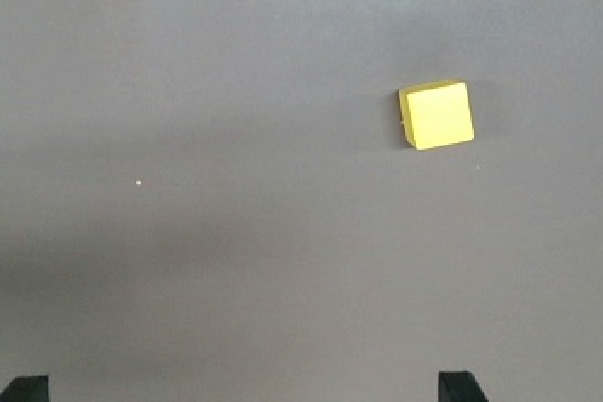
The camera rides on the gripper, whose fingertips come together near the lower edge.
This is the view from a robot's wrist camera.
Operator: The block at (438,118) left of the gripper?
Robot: No
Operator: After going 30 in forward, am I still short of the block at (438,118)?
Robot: No
